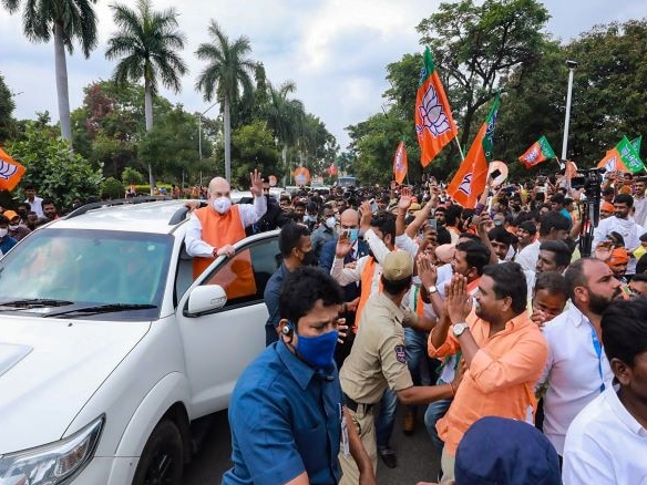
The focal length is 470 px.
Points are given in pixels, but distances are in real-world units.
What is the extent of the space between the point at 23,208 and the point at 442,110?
7.45m

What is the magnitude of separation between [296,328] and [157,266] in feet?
6.79

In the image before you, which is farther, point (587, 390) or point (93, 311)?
point (93, 311)

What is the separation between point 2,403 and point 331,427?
162 cm

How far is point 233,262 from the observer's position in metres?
3.99

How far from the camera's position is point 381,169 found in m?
36.0

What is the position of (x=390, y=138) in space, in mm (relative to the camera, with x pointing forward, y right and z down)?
(33476, 4742, -7329)

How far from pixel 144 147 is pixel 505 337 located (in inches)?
980

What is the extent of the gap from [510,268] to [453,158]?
106 ft

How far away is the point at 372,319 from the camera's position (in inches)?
119

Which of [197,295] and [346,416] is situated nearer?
[346,416]

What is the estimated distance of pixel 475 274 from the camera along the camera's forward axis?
3704 millimetres

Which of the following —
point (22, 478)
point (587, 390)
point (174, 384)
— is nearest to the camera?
point (22, 478)

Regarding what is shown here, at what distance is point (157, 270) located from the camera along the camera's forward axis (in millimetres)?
3453

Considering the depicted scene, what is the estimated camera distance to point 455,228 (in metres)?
6.82

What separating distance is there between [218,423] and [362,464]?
2620 mm

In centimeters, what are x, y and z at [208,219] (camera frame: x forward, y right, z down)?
(458, -112, -22)

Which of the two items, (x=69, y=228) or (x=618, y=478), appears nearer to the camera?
(x=618, y=478)

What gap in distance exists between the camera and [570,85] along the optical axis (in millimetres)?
18732

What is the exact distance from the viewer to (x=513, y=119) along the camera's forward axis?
29.9 m

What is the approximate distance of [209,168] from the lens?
29379 mm

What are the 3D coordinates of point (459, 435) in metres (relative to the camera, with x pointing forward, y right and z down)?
(2.52, 0.73, 1.05)

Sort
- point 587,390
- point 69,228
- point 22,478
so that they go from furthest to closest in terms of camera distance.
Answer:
point 69,228
point 587,390
point 22,478
